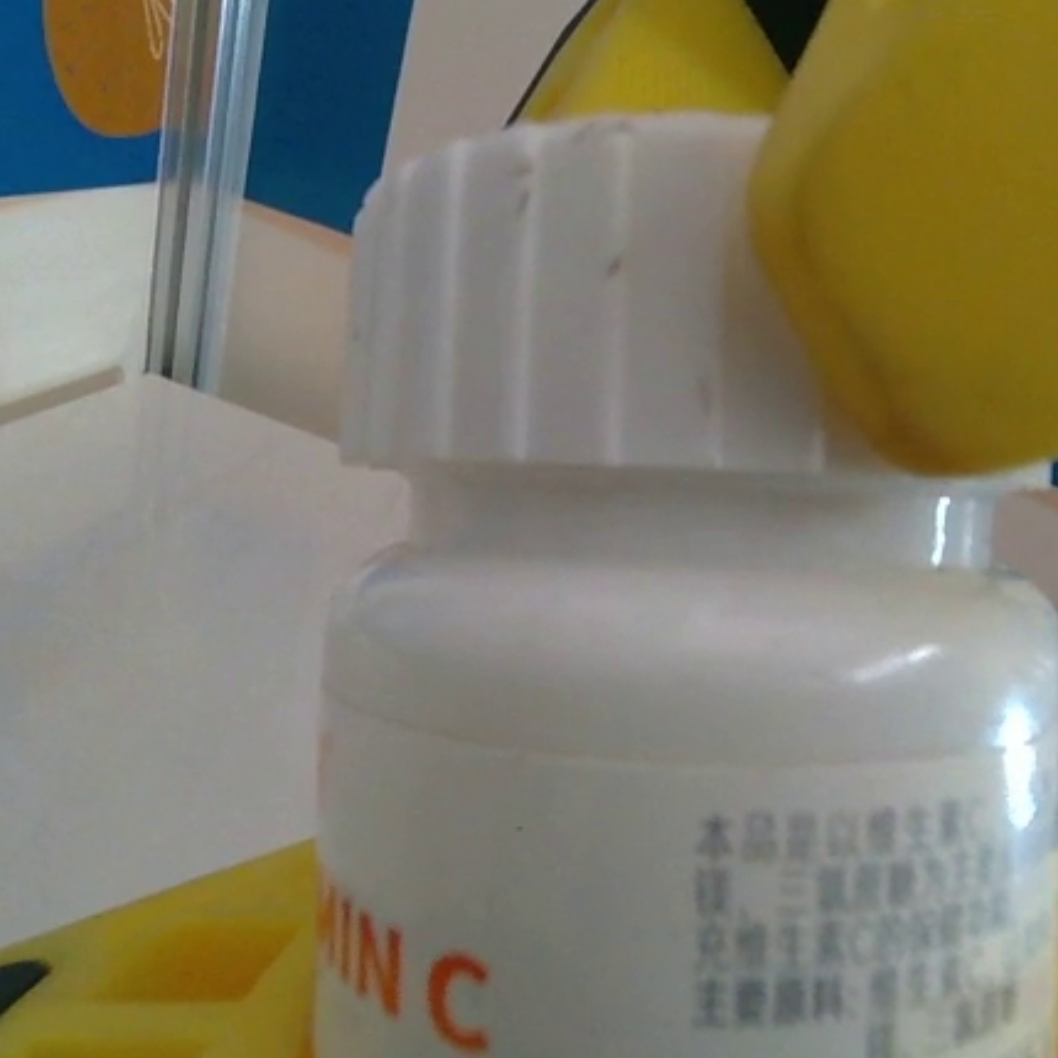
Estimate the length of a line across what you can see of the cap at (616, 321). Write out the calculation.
True size: about 1.7 cm
Edge pixels: (614, 465), (621, 119)
Size in pixels = sqrt((621 - 614)^2 + (465 - 119)^2) = 346 px
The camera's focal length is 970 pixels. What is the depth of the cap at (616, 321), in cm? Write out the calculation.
Distance = focal length * true size / size in pixels = 970 * 1.7 / 346 = 4.8 cm
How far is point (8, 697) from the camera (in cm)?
38.3
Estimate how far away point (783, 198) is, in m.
0.043
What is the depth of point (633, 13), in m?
0.091
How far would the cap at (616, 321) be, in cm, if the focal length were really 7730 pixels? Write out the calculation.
Distance = focal length * true size / size in pixels = 7730 * 1.7 / 346 = 38.0 cm
